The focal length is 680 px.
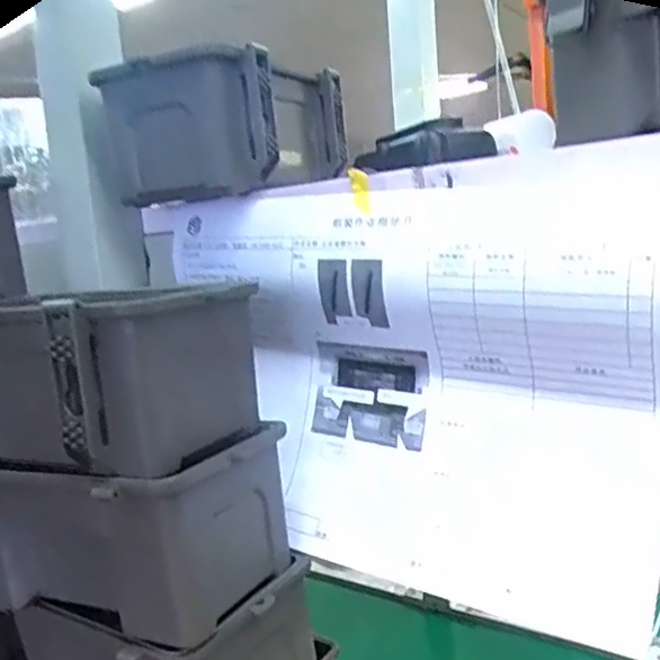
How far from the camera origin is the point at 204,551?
30.4 centimetres

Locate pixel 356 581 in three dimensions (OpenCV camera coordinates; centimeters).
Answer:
(3.6, 34.1, 91.8)

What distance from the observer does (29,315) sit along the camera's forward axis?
288 millimetres

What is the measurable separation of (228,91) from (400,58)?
0.473 m

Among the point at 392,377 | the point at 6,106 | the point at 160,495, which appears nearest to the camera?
the point at 160,495

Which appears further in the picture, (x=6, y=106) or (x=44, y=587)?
(x=6, y=106)

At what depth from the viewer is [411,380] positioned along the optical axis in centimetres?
37.1

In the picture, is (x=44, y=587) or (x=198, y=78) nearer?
(x=44, y=587)

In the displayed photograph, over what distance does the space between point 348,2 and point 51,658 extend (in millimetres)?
1202

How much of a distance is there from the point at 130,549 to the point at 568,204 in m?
0.248

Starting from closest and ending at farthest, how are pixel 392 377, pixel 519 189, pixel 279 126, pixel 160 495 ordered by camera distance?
1. pixel 160 495
2. pixel 519 189
3. pixel 392 377
4. pixel 279 126

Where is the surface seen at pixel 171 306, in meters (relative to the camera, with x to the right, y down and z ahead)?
(-0.066, -0.010, 0.284)

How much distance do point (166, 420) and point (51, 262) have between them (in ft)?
0.826

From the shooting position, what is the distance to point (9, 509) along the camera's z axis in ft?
1.060

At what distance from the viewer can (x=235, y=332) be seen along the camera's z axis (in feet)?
1.091

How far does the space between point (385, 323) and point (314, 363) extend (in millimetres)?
62

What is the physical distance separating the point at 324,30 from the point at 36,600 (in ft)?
3.892

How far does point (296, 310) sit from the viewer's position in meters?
0.403

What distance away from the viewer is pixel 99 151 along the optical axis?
0.448 meters

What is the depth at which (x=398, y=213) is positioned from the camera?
0.352 meters

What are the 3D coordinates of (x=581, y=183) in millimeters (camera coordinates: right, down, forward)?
(112, -66, 303)

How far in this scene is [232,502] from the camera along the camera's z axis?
322mm

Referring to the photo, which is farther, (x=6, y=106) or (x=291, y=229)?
(x=6, y=106)
